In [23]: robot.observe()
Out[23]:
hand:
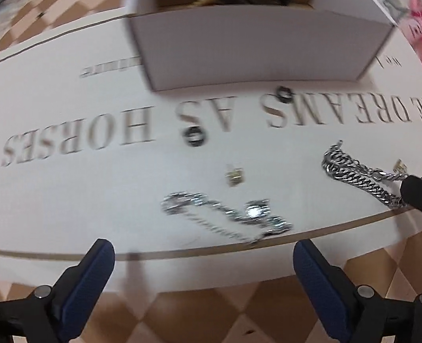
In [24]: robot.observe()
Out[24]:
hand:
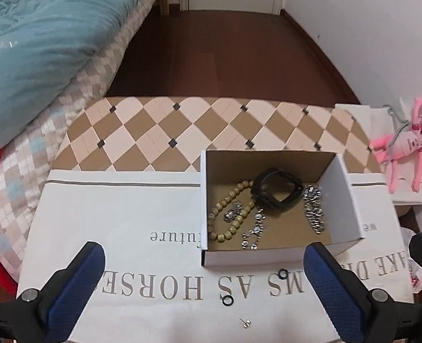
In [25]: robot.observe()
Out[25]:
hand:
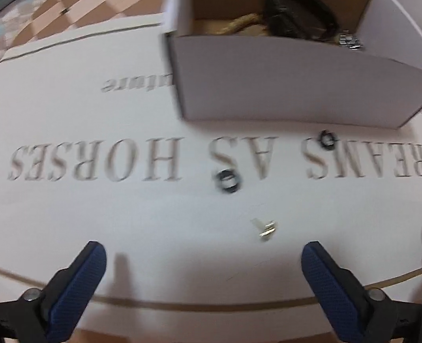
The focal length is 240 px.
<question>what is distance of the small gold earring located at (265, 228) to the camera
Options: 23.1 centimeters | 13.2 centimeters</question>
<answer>13.2 centimeters</answer>
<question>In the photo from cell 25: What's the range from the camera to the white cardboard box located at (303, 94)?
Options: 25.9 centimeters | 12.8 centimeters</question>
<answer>12.8 centimeters</answer>
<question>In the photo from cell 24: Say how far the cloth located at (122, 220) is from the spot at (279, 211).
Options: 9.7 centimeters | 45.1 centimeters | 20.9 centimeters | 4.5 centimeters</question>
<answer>20.9 centimeters</answer>
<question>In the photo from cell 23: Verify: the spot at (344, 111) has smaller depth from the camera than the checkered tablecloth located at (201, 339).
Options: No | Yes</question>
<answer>No</answer>
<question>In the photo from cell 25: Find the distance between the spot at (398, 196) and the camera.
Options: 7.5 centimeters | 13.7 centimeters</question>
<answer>13.7 centimeters</answer>
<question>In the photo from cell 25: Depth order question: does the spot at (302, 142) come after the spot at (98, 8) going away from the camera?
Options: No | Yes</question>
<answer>No</answer>
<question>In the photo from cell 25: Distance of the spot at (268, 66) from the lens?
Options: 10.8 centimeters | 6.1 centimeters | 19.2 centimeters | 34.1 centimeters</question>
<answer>10.8 centimeters</answer>
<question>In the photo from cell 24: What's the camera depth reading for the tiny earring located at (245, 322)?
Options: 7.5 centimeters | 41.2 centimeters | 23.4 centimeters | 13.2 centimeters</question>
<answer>23.4 centimeters</answer>
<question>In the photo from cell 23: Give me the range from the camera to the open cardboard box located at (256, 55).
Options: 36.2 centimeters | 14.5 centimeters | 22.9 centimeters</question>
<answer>14.5 centimeters</answer>
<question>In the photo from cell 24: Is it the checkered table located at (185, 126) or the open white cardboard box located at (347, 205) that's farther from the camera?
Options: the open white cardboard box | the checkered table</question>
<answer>the checkered table</answer>
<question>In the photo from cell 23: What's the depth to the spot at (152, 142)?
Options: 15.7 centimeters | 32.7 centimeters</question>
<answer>15.7 centimeters</answer>
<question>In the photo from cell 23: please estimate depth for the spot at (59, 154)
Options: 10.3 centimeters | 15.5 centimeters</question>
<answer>15.5 centimeters</answer>
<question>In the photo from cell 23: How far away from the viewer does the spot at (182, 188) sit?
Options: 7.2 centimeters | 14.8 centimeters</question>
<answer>14.8 centimeters</answer>
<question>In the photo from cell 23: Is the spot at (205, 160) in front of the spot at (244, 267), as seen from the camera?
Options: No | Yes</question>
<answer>No</answer>
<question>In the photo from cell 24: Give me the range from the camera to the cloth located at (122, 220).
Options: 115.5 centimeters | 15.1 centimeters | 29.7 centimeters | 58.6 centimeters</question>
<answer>29.7 centimeters</answer>
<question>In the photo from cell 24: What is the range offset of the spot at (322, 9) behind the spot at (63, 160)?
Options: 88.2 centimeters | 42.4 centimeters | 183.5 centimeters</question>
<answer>88.2 centimeters</answer>
